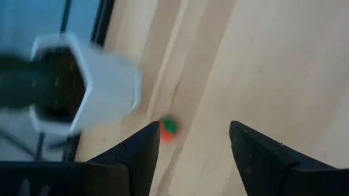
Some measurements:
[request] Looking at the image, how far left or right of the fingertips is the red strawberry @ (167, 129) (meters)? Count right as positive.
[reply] -0.025
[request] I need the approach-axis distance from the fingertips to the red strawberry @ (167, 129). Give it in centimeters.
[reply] 16.3
